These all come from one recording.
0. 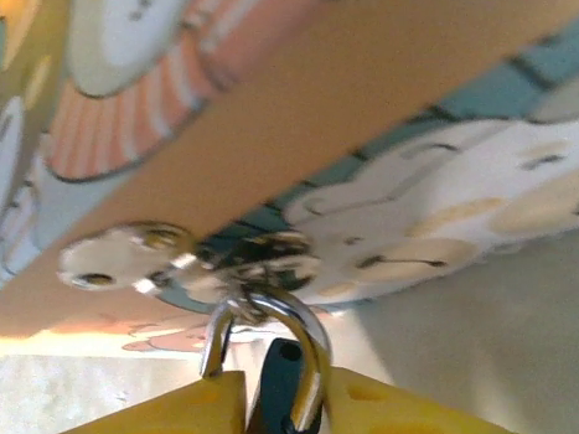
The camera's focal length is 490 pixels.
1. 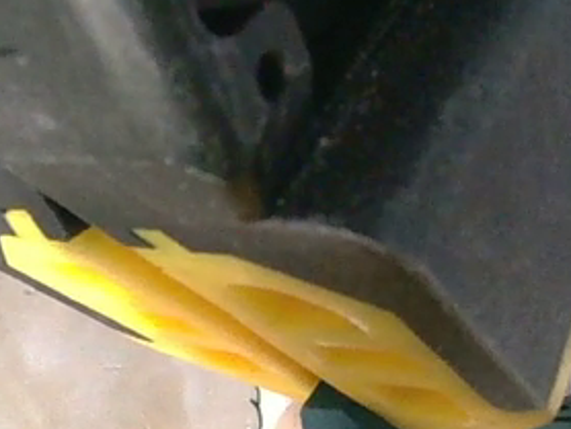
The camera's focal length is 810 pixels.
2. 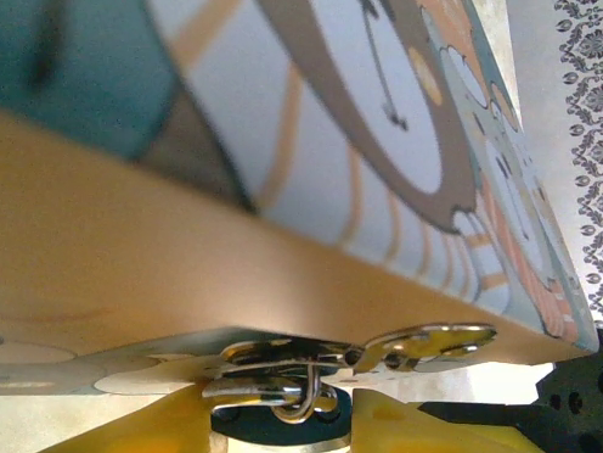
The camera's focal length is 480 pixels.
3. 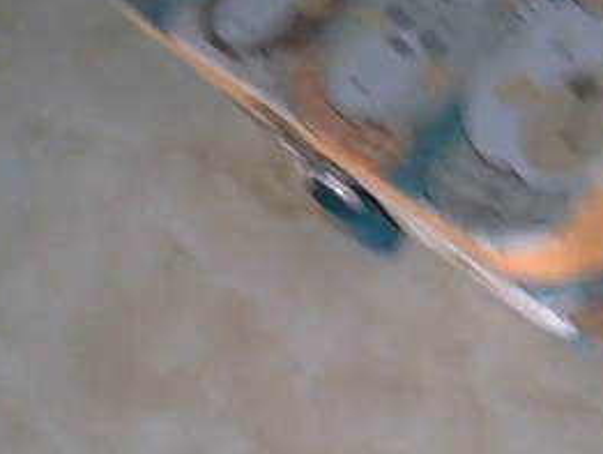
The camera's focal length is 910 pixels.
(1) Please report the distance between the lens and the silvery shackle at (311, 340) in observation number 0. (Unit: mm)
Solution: roughly 80 millimetres
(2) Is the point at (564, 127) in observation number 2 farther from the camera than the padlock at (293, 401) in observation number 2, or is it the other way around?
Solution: the point at (564, 127) in observation number 2
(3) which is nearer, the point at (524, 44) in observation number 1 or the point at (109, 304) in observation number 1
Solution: the point at (524, 44) in observation number 1
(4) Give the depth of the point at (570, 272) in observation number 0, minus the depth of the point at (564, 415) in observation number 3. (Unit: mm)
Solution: -153 millimetres
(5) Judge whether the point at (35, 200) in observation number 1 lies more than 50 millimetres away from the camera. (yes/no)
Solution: yes
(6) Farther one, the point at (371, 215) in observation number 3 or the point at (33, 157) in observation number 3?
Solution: the point at (33, 157) in observation number 3
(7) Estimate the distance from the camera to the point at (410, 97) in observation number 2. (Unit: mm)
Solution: roughly 69 millimetres
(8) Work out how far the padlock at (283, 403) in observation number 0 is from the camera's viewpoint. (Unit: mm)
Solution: roughly 83 millimetres
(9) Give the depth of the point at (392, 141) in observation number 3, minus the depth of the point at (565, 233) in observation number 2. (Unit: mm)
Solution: -391 millimetres
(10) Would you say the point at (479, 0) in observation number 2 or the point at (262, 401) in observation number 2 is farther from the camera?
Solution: the point at (479, 0) in observation number 2
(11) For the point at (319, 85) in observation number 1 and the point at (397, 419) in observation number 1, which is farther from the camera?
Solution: the point at (397, 419) in observation number 1
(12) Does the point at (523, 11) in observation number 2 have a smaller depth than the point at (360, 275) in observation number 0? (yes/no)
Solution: no
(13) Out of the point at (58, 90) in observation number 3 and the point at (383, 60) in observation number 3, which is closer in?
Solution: the point at (383, 60) in observation number 3
